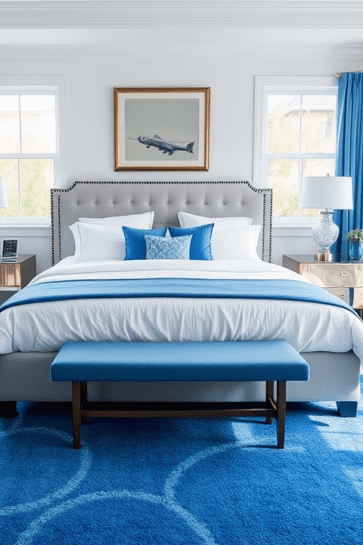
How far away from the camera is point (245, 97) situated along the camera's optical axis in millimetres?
5611

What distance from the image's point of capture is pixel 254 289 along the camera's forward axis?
11.2ft

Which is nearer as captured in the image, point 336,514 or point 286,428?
point 336,514

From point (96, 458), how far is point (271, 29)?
380 centimetres

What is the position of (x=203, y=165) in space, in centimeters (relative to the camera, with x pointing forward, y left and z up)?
(562, -20, 100)

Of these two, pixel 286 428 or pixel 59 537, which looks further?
pixel 286 428

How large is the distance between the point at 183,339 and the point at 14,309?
92 centimetres

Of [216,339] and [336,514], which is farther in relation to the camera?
[216,339]

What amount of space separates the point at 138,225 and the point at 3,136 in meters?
1.64

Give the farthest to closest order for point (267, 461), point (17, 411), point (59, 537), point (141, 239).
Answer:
point (141, 239)
point (17, 411)
point (267, 461)
point (59, 537)

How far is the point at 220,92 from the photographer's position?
558 cm

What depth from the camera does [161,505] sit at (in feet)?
7.78

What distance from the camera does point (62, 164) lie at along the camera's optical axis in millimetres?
5566

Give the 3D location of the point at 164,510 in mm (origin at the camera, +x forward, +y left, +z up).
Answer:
(2332, 68, -923)

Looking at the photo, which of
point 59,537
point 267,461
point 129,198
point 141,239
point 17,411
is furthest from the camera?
point 129,198

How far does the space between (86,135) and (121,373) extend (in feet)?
11.0

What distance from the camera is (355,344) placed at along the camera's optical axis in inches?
128

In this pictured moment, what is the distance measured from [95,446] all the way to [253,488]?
812 mm

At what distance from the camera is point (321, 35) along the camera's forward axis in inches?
205

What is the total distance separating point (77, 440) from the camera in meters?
2.87

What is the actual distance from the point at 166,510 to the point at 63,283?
5.19 feet

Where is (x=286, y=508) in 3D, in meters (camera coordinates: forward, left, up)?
(2.37, -0.41, -0.92)

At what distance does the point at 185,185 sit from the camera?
553 centimetres
